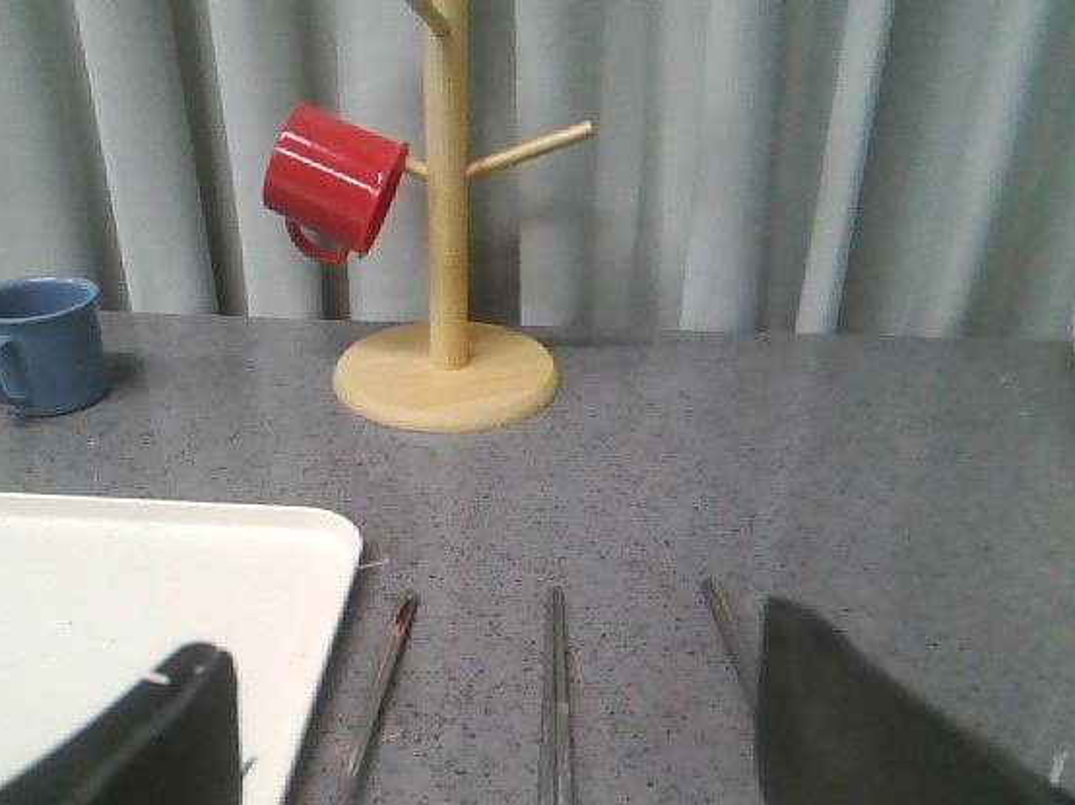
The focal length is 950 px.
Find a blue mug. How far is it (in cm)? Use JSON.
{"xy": [39, 363], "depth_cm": 56.6}
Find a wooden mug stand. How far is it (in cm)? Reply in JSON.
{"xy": [445, 373], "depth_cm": 61.7}
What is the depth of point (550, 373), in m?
0.618
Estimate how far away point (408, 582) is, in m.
0.450
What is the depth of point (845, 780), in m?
0.093
